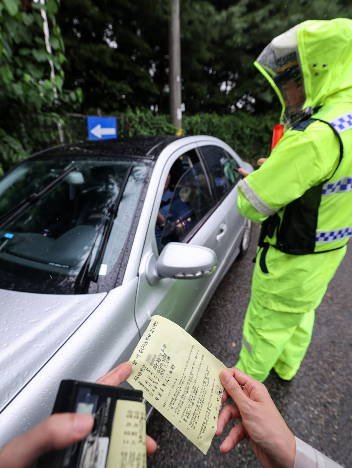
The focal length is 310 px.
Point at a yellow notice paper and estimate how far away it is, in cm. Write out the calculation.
Position in the image: (179, 380)
Endpoints: (150, 324), (210, 442)
Size in pixels = √((210 − 150)² + (442 − 324)²) = 132 px
Actual size ≈ 17.6 cm
Depth = focal length × actual size / size in pixels = 310 × 17.6 / 132 = 41.3 cm
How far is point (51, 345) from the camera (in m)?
0.520
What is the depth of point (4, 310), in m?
0.569
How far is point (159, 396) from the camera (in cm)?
38.8
